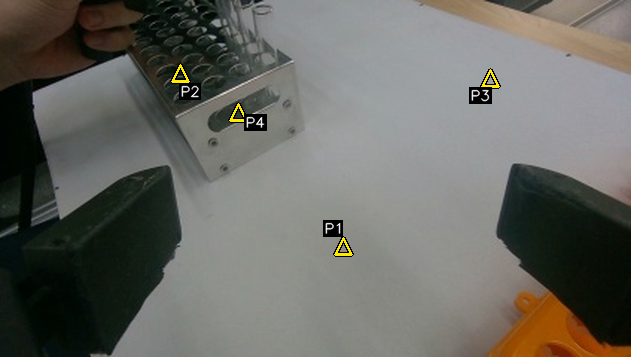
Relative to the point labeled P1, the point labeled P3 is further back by 4.0 inches.
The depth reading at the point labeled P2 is 10.2 inches.
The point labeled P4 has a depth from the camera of 10.3 inches.
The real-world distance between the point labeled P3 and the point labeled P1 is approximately 9.6 inches.
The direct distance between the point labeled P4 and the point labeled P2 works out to 2.2 inches.
